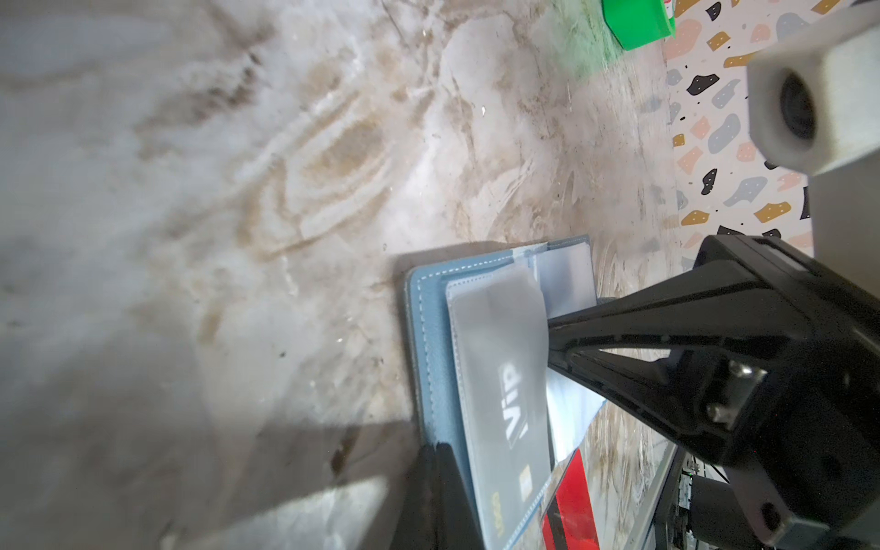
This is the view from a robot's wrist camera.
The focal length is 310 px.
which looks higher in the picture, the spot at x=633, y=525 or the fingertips In the picture, the fingertips appear higher than the spot at x=633, y=525.
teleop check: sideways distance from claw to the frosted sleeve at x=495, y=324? 0.9 in to the right.
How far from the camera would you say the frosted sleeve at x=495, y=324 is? Depth: 4.4 in.
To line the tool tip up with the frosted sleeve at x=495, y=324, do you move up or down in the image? Up, in the image.
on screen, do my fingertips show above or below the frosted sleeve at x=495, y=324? In the photo, the fingertips are below the frosted sleeve at x=495, y=324.
